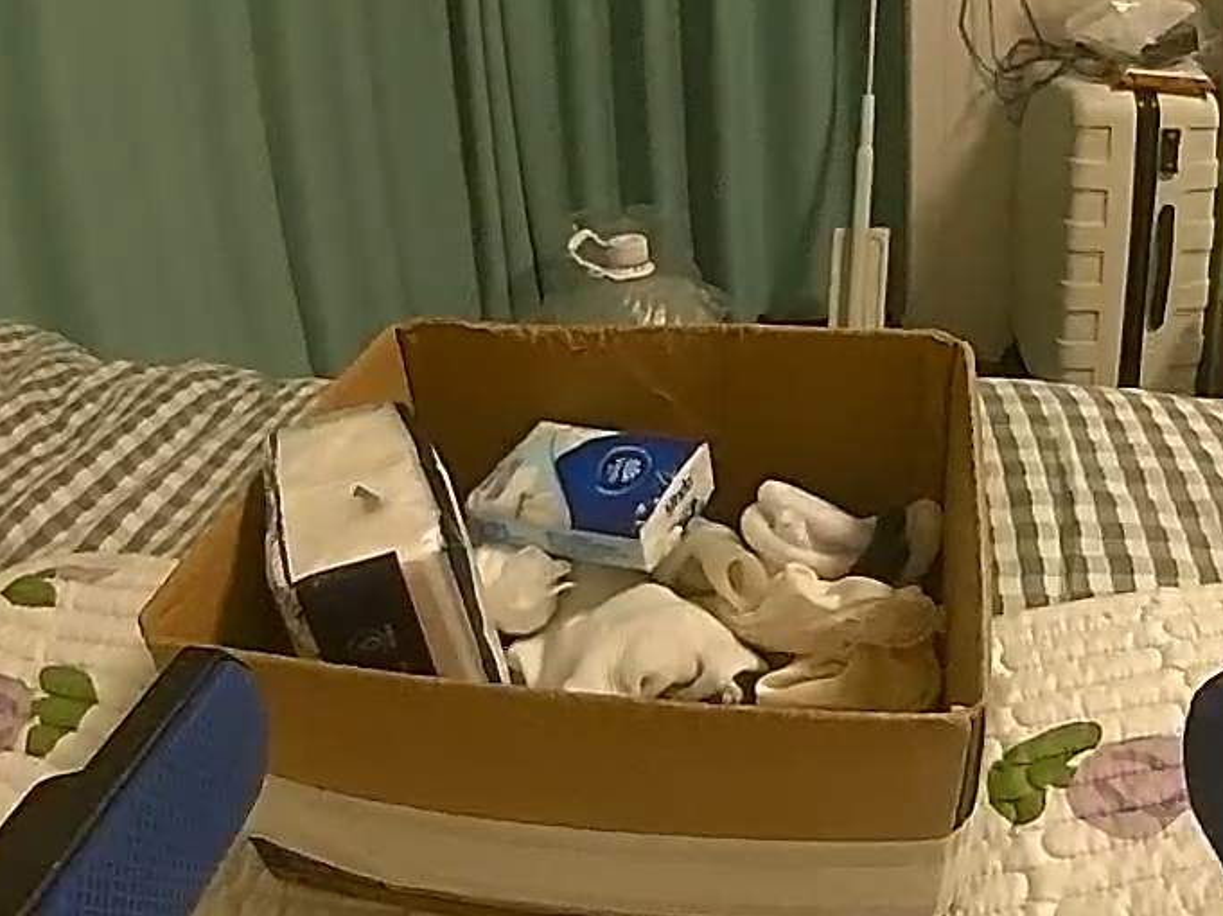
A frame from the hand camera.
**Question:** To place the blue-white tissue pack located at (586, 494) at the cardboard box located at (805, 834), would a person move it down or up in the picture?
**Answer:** Down.

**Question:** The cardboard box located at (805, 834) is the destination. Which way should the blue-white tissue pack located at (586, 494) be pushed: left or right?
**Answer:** Right.

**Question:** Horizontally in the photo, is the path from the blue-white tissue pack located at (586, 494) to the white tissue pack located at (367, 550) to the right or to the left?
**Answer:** Left.

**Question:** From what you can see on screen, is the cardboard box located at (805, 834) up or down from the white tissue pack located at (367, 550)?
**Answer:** Down.

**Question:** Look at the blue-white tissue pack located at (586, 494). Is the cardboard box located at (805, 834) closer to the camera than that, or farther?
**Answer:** Closer.

